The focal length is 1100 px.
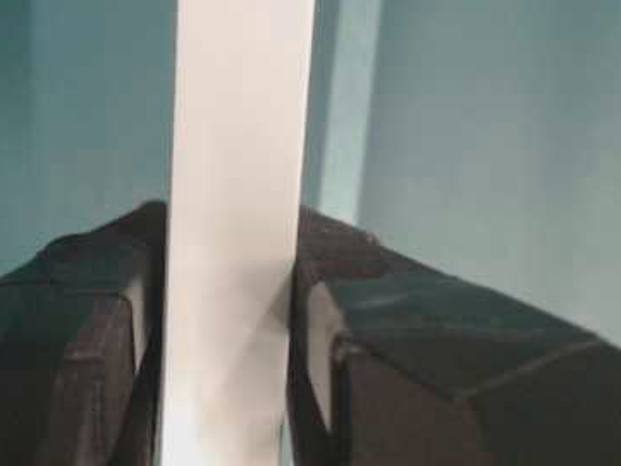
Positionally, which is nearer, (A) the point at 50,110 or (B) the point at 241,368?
(B) the point at 241,368

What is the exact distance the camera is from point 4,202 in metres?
0.338

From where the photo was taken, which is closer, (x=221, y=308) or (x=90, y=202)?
(x=221, y=308)

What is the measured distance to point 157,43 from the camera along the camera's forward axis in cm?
32.7

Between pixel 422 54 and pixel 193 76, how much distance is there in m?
0.224

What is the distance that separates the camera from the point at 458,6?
1.082ft

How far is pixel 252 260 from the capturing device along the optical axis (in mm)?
126

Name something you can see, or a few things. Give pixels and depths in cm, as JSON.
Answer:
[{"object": "board", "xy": [243, 24], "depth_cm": 11.7}]

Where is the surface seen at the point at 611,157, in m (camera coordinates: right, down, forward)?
(0.094, -0.024, 0.350)

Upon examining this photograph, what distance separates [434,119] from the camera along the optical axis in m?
0.341

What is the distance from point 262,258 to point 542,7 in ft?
0.756

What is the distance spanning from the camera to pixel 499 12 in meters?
0.331

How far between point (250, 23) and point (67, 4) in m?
0.221

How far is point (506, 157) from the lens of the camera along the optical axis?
348mm

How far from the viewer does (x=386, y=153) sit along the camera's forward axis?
1.128 feet

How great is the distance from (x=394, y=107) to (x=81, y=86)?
97 mm

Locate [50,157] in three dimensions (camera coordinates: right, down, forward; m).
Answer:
(-0.081, -0.024, 0.337)
